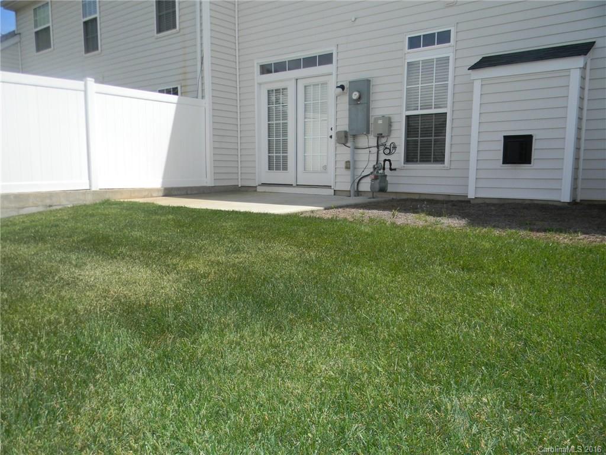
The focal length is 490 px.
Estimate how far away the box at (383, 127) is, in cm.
828.3
